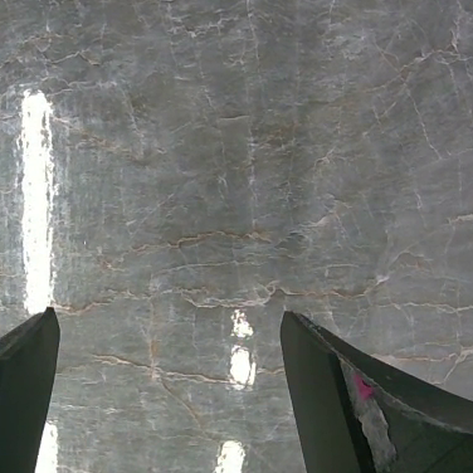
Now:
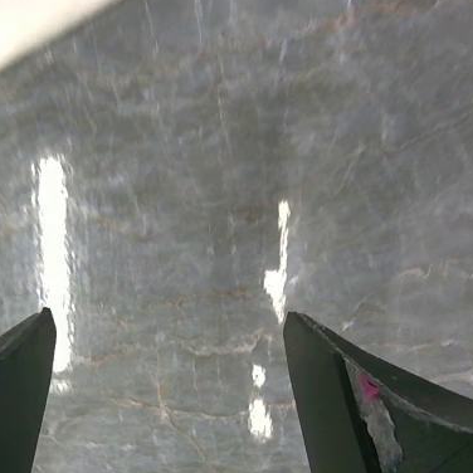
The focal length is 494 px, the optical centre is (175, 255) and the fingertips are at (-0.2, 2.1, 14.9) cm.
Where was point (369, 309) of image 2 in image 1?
[409, 261]
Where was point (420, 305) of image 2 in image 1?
[472, 258]
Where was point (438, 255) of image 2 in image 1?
out of view
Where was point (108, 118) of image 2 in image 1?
out of view
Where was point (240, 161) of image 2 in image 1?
[268, 66]
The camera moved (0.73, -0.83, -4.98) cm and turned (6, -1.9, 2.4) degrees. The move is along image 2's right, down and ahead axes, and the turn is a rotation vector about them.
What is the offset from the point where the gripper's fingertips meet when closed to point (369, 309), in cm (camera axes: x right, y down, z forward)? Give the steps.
Match in image 1: (409, 261)
Lens distortion: small
Corrected for the turn = (409, 261) rotated by (-6, 1.9, -2.4) degrees = (432, 303)
Parallax in x = 432 − 369 = 63 px
Pixels from centre = 432 − 175 = 257 px
Depth = (focal length × move right − pixels from centre × move ahead) ÷ parallax = (494 × 0.73 − 257 × (-4.98)) ÷ 63 = (360.62 − (-1279.86)) ÷ 63 = 1640.48 ÷ 63 = 26.0 cm
Right of the camera = (x − centre x) × depth ÷ focal length = (369 − 175) × 26.0 ÷ 494 = 10.2 cm
Down from the camera = (y − centre y) × depth ÷ focal length = (309 − 255) × 26.0 ÷ 494 = 2.8 cm
From the fingertips = (right, down, depth) − fingertips = (10.2, 2.8, 26.0) − (-0.2, 2.1, 14.9) = (10.4, 0.7, 11.1) cm
Between the fingers? no
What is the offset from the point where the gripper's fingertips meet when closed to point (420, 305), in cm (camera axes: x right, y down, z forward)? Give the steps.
Match in image 1: (472, 258)
Lens distortion: small
Corrected for the turn = (472, 258) rotated by (-6, 1.9, -2.4) degrees = (497, 297)
Parallax in x = 497 − 420 = 77 px
Pixels from centre = 497 − 175 = 322 px
Depth = (focal length × move right − pixels from centre × move ahead) ÷ parallax = (494 × 0.73 − 322 × (-4.98)) ÷ 77 = (360.62 − (-1603.56)) ÷ 77 = 1964.18 ÷ 77 = 25.5 cm
Right of the camera ≈ 12.8 cm
Down from the camera ≈ 2.6 cm
From the fingertips = (right, down, depth) − fingertips = (12.8, 2.6, 25.5) − (-0.2, 2.1, 14.9) = (13.0, 0.5, 10.6) cm
Between the fingers? no
